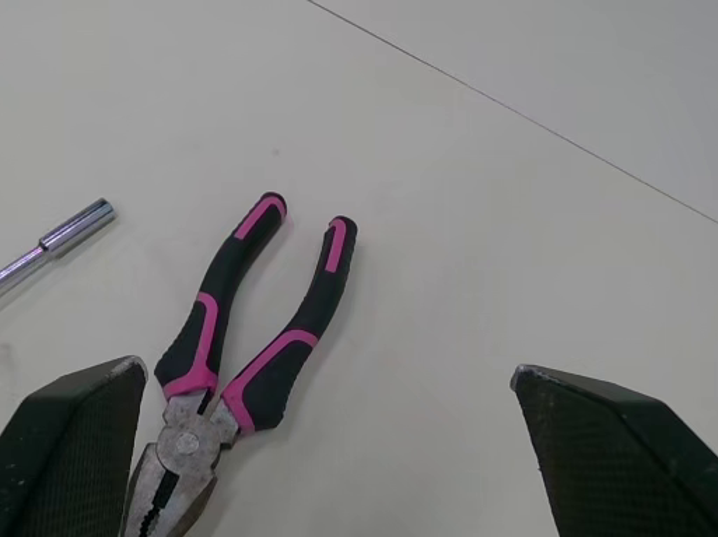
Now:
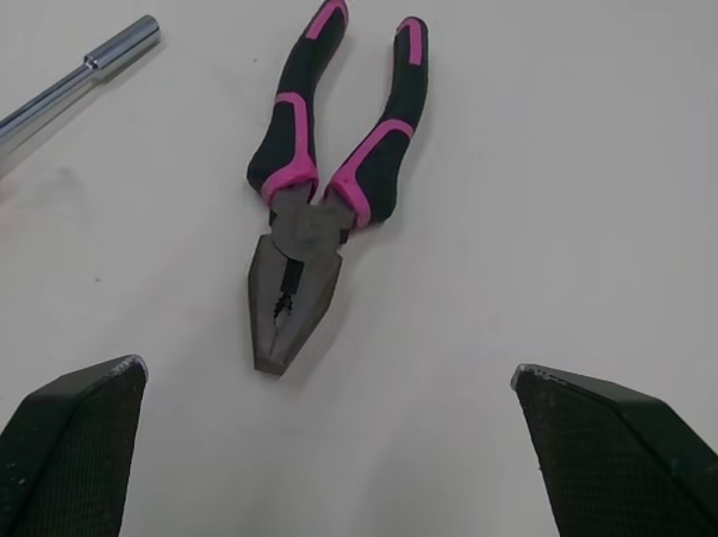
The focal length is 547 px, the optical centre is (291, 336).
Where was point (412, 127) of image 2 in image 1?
[316, 337]
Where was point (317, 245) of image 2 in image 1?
[194, 458]
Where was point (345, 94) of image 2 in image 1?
[269, 285]
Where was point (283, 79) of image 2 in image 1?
[206, 277]
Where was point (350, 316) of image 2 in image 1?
[220, 524]
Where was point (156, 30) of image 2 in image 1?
[109, 211]
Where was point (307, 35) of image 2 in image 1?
[235, 235]
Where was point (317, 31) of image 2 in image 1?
[245, 231]
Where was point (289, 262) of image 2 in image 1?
[166, 473]
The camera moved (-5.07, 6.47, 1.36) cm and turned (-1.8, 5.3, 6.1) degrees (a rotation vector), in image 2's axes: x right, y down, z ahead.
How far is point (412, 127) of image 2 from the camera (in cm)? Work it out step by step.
In image 1: (316, 337)
Lens distortion: small
Without the rotation = (316, 337) rotated by (1.8, -5.3, -6.1) degrees = (265, 320)
Disparity in y = 320 - 127 = 193 px
Pixels from centre = 320 - 336 = -16 px
Depth = (focal length × move down - pixels from centre × move ahead) / disparity = (547 × 6.47 - (-16) × 1.36) / 193 = (3539.09 - (-21.76)) / 193 = 3560.85 / 193 = 18.4 cm
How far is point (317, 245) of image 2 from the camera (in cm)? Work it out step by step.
In image 1: (194, 458)
Lens distortion: small
Without the rotation = (194, 458) rotated by (1.8, -5.3, -6.1) degrees = (155, 455)
Disparity in y = 455 - 245 = 210 px
Pixels from centre = 455 - 336 = 119 px
Depth = (focal length × move down - pixels from centre × move ahead) / disparity = (547 × 6.47 - 119 × 1.36) / 210 = (3539.09 - 161.84) / 210 = 3377.25 / 210 = 16.1 cm
